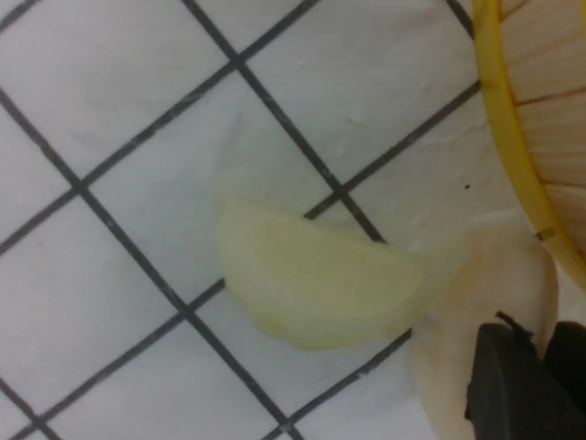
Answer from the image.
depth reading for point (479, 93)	0.127 m
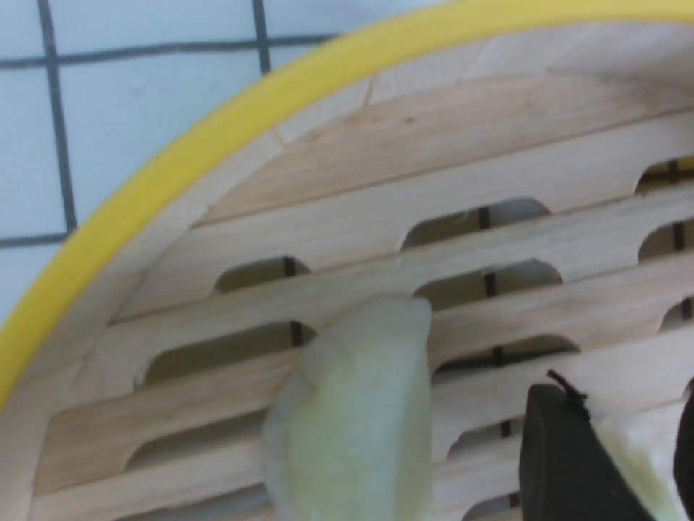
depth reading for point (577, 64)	0.121 m
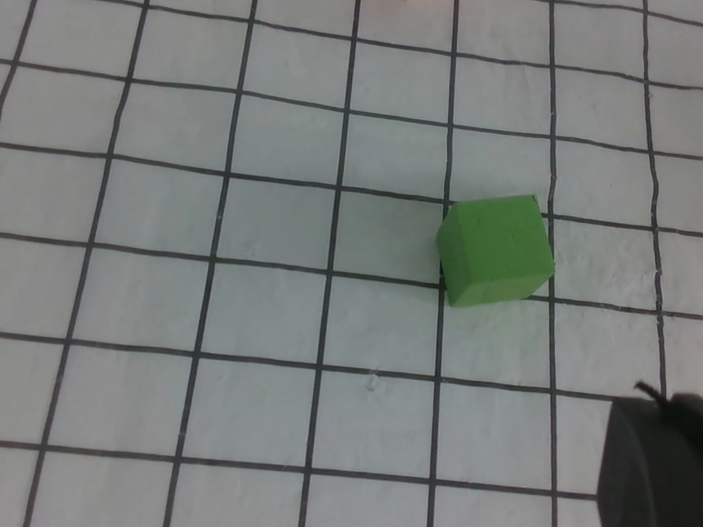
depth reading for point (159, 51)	0.336 m
